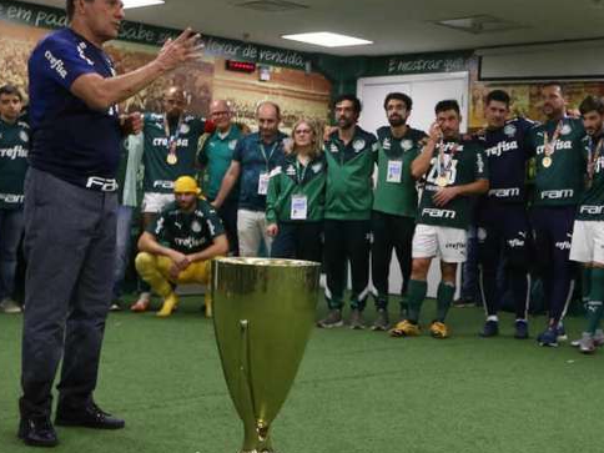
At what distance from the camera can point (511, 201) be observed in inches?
281

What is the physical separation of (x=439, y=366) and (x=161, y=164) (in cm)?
359

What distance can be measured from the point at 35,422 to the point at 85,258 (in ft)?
1.88

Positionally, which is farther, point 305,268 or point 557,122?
point 557,122

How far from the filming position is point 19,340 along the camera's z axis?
628cm

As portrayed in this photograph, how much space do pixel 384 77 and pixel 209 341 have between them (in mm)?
8112

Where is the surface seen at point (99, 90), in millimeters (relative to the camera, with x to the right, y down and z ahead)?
(-635, -426, 3318)

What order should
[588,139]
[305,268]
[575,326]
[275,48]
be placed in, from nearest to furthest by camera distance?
[305,268], [588,139], [575,326], [275,48]

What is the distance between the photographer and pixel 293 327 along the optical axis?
2838 mm

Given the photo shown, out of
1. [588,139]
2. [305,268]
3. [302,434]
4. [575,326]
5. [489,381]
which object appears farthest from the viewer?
[575,326]

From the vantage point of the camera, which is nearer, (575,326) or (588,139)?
(588,139)

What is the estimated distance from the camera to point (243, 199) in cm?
839

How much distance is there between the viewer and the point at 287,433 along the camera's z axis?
12.8 ft

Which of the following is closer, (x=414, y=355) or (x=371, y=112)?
(x=414, y=355)

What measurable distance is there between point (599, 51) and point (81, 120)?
9.29 m

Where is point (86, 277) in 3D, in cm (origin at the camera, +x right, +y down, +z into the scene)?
(-75, 18, 368)

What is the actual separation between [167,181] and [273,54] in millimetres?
5350

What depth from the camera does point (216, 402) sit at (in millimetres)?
4468

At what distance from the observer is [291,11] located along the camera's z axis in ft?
35.6

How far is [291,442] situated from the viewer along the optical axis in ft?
12.4

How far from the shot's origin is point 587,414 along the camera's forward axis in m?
4.49

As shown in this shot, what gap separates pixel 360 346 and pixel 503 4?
474 centimetres

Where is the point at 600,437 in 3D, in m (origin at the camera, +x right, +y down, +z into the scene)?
(1.15, 0.81, 4.02)
